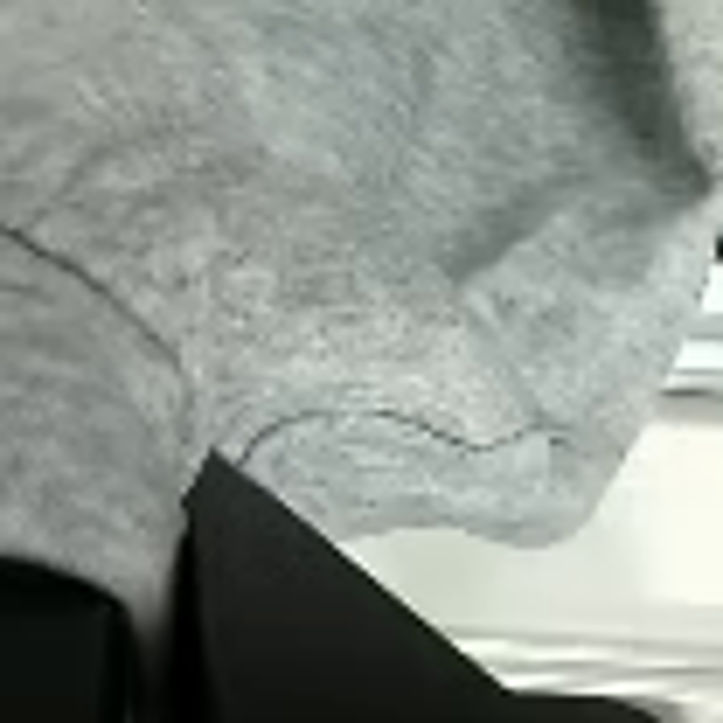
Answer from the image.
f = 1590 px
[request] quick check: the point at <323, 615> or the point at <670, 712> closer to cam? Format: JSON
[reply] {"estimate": "point at <323, 615>"}
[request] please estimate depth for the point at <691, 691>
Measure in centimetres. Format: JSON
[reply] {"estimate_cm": 48.3}
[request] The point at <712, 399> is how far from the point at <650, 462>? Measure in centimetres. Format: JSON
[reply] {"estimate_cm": 2.4}
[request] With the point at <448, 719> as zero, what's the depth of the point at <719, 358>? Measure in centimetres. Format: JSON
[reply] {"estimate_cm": 31.6}
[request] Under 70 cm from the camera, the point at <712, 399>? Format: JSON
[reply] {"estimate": true}
